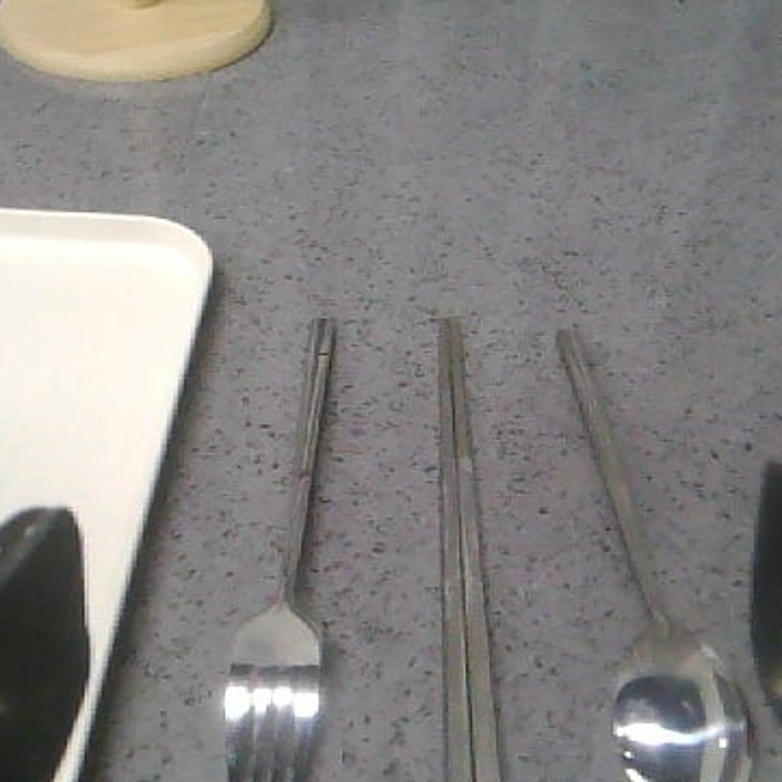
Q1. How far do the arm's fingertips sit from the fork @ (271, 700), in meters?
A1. About 0.189 meters.

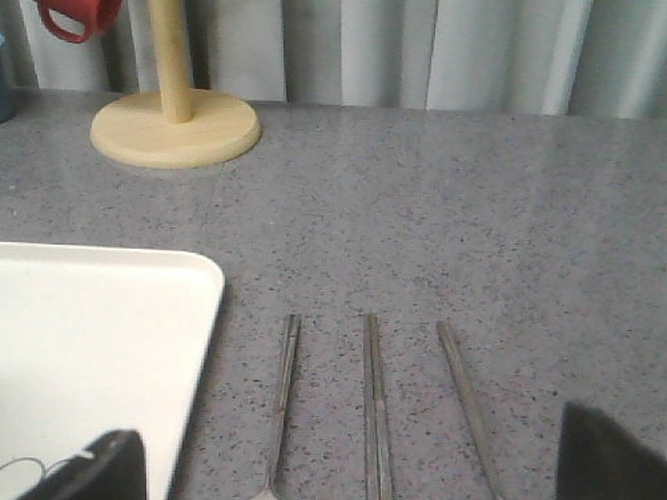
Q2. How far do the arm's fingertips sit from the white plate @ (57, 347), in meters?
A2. About 0.308 meters.

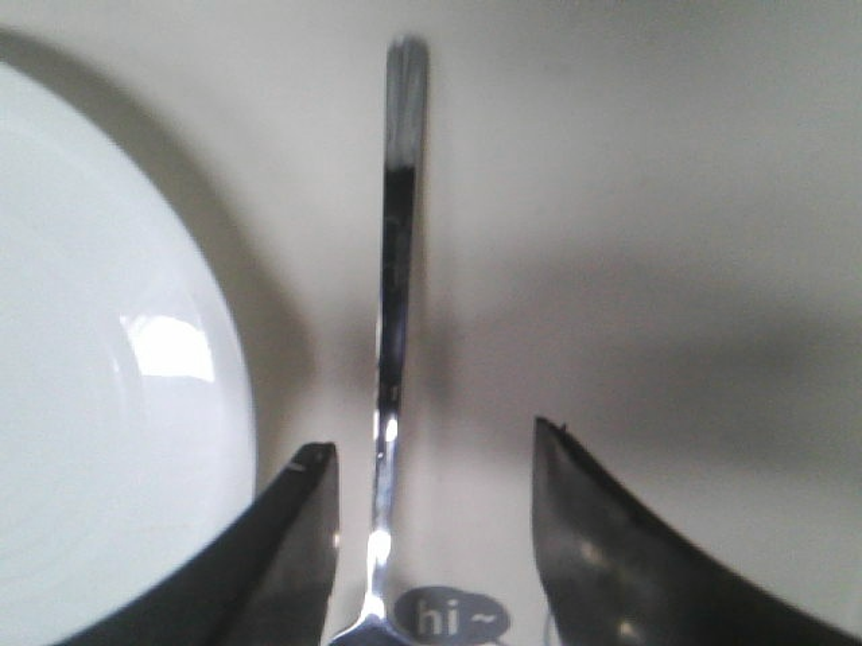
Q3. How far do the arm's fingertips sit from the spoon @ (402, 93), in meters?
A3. About 0.094 meters.

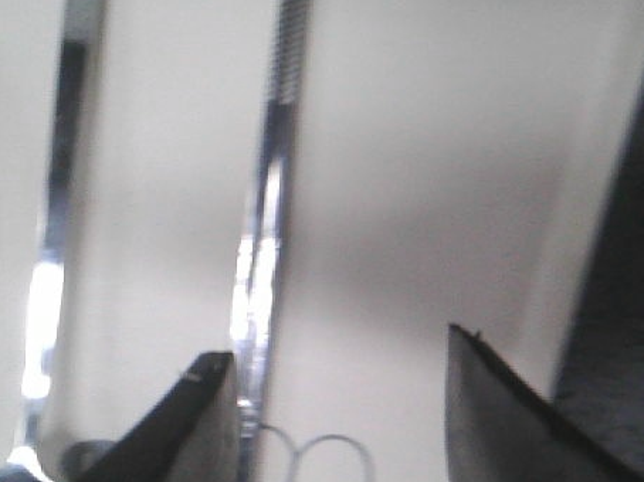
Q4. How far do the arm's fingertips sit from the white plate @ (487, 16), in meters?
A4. About 0.111 meters.

